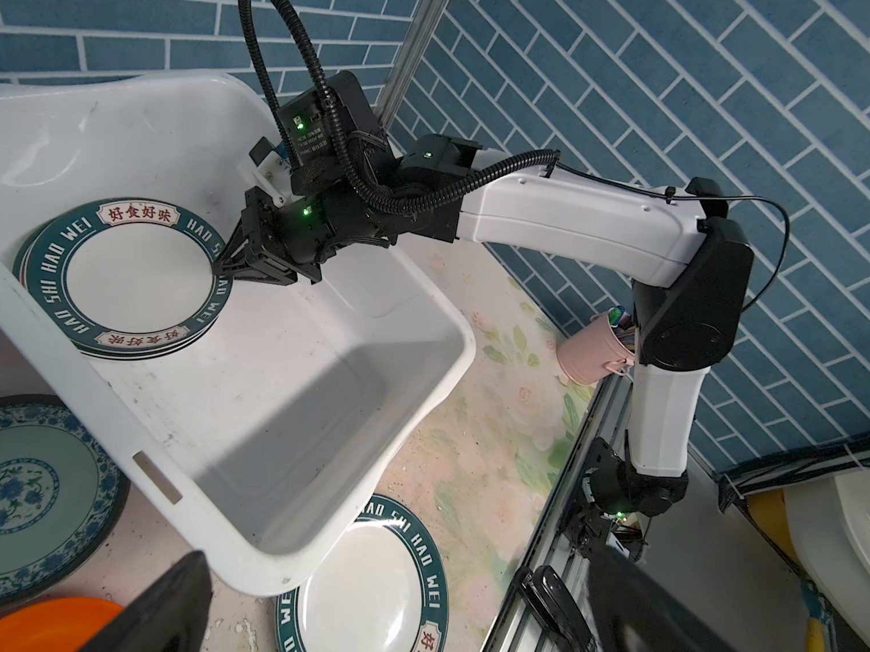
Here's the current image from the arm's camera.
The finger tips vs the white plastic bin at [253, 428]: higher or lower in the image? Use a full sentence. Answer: The finger tips are lower in the image.
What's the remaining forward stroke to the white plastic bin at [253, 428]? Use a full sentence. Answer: The fingertips would come level with the white plastic bin at [253, 428] after a forward move of 27.1 centimeters.
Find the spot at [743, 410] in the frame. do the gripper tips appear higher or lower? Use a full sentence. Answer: In the frame, the gripper tips appear lower than the spot at [743, 410].
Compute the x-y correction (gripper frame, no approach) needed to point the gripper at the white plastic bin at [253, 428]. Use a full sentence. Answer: Aligning the claw with the white plastic bin at [253, 428] in the end effector's frame takes 14.9 centimeters left and 17.4 centimeters down.
